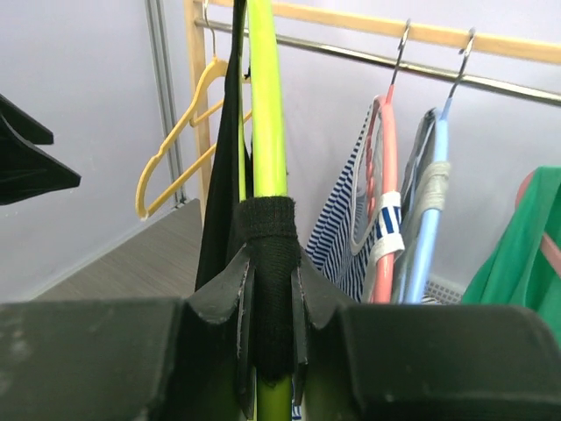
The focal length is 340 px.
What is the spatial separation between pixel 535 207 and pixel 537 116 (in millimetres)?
181

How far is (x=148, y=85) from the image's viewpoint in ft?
2.861

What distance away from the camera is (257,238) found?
0.110m

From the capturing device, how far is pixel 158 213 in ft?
3.425

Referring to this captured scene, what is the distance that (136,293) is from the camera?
777 millimetres

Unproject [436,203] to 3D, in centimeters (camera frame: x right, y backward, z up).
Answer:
(11.7, -26.0, 0.5)

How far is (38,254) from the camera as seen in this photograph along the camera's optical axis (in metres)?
0.788

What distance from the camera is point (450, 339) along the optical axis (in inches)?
1.26

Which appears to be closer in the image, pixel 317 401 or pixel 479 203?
pixel 317 401

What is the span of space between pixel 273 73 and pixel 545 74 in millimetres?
540

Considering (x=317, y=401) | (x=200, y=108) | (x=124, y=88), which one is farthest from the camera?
(x=124, y=88)

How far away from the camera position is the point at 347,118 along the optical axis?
0.687m

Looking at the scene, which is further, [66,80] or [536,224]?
[66,80]

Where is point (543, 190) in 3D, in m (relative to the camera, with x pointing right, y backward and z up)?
(0.323, -0.418, 0.024)

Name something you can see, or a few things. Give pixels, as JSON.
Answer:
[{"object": "blue hanger", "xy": [421, 253]}, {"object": "pink hanger", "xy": [383, 175]}, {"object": "lime hanger", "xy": [266, 105]}]

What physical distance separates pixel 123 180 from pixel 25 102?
0.984ft

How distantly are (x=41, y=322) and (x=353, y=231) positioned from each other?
1.223ft

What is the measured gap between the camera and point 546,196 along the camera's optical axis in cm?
41.2
